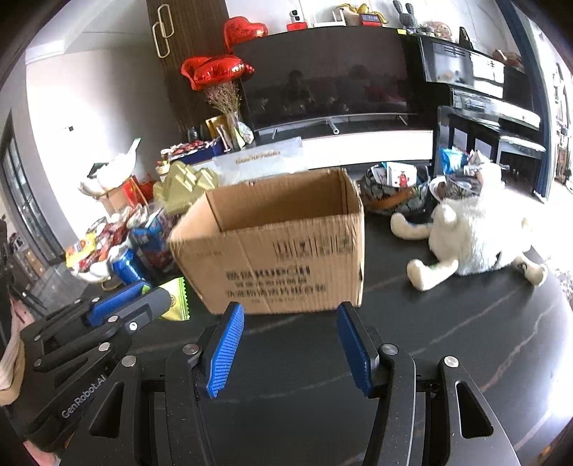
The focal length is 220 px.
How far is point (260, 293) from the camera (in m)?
0.28
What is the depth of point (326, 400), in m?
0.21
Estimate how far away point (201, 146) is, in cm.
132.2
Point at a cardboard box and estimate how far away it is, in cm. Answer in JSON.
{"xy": [277, 245], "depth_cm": 22.6}
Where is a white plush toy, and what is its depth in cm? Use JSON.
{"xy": [474, 235], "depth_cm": 23.9}
